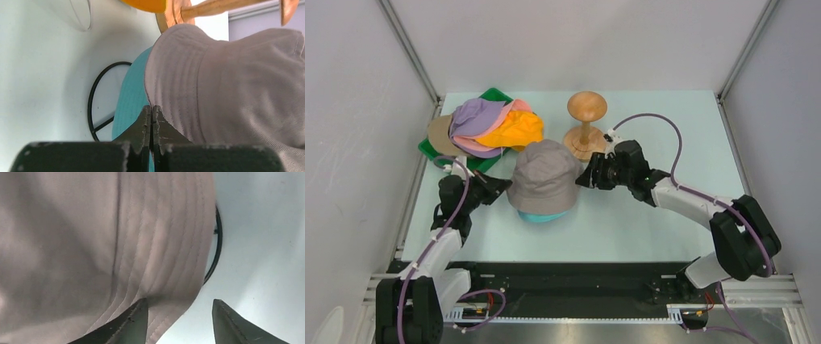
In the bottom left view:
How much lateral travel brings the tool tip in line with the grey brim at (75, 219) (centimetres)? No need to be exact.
5 left
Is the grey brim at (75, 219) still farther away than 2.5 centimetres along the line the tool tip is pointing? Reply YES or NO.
NO.
